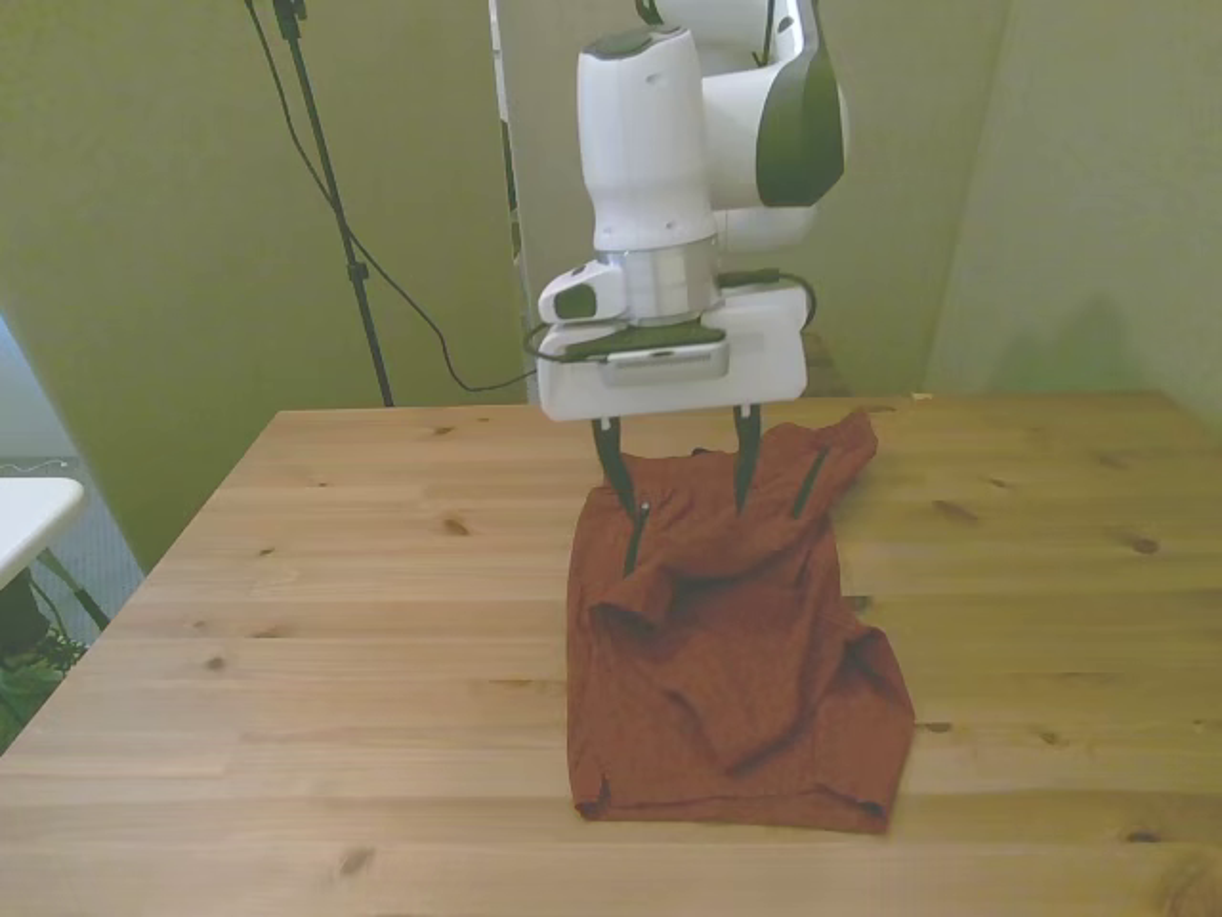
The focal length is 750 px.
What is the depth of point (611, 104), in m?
0.466
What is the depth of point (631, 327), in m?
0.543
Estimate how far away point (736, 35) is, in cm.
66.1
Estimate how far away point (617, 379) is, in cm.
56.4
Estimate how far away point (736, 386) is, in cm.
55.8
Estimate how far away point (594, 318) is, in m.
0.530
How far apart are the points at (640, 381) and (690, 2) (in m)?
0.355
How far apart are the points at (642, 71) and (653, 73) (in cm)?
0.7
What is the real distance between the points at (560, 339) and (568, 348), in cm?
1.3
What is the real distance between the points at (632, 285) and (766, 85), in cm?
17.0
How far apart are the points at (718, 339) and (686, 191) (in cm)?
10.7
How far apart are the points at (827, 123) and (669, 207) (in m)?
0.131
